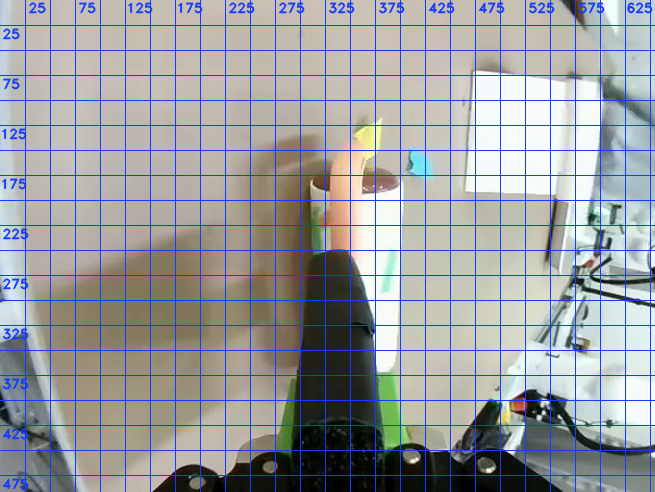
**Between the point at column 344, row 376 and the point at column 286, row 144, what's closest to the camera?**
The point at column 344, row 376, it seems.

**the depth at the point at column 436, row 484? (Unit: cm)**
It's roughly 8.9cm from the lens.

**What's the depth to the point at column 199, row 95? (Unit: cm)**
It's roughly 17.1cm from the lens.

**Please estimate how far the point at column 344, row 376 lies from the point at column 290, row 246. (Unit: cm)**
It comes to 12.5cm.

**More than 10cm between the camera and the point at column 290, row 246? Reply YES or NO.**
YES.

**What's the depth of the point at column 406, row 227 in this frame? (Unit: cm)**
Approximately 32.6cm.

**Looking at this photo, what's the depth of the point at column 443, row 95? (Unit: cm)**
33.2cm, roughly.

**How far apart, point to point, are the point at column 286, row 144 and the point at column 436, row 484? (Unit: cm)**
About 16.3cm apart.

